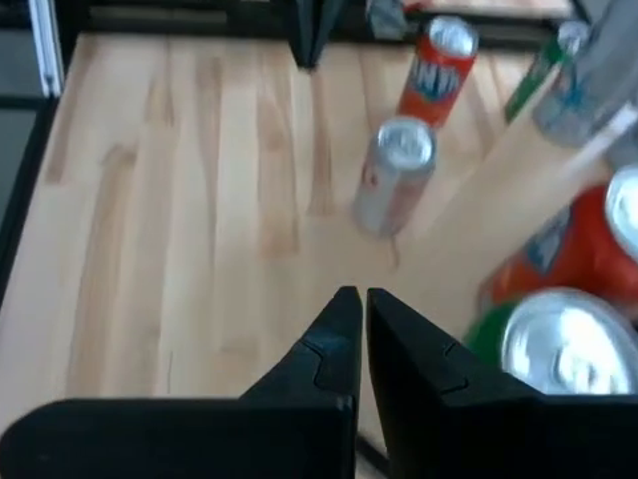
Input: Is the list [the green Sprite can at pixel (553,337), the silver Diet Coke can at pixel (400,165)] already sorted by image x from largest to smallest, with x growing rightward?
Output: yes
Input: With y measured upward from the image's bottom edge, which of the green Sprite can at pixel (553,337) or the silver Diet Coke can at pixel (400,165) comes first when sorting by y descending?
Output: the silver Diet Coke can
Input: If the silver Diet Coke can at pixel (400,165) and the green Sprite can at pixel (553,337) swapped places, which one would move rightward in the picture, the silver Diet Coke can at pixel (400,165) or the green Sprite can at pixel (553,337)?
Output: the silver Diet Coke can
